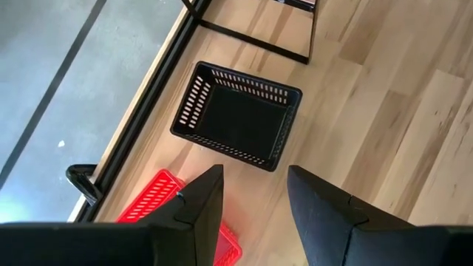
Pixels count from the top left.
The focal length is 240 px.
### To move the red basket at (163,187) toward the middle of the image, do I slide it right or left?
right

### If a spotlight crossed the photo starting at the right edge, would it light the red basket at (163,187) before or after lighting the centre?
after

